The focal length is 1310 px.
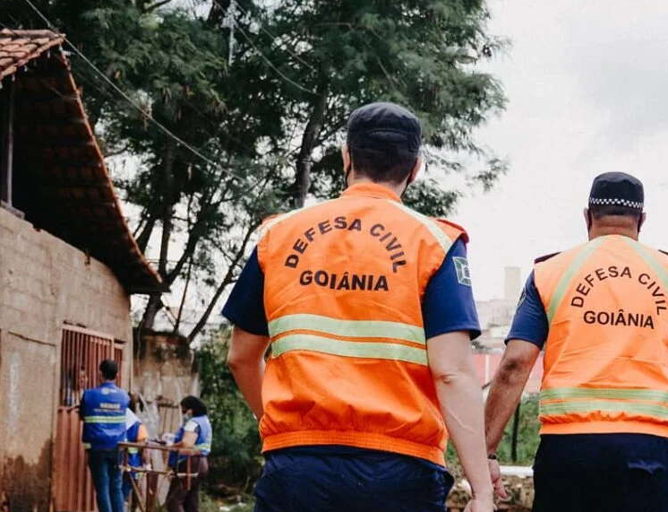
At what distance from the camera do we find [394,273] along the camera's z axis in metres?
3.19

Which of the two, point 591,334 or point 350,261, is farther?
point 591,334

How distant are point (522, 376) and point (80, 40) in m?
15.7

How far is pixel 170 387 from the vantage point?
21.5m

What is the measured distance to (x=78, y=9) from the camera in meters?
19.3

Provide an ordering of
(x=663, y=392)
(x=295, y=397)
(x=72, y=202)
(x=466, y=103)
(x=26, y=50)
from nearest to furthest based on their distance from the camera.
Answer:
(x=295, y=397) < (x=663, y=392) < (x=26, y=50) < (x=72, y=202) < (x=466, y=103)

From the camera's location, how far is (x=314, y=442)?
123 inches

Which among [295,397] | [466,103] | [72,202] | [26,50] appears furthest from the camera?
[466,103]

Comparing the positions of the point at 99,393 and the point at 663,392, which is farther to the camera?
the point at 99,393

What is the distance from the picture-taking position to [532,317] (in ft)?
15.6

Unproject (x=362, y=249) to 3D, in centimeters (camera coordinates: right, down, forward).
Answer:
(7, -2, 322)

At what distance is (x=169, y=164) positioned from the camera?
22632 millimetres

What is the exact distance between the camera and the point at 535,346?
4.66 metres

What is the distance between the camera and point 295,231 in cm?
331

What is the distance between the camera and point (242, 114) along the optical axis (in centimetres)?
2378

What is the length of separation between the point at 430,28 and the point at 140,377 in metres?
8.10

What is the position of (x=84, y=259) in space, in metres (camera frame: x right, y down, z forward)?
(-3.01, 0.04, 15.80)

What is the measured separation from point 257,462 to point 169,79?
24.0 ft

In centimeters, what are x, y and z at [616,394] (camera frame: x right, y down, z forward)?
(96, 47, 443)

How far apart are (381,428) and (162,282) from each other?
14.6 meters

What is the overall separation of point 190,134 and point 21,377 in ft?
33.3

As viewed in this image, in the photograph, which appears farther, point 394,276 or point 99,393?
point 99,393

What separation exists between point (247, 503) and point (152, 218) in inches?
215
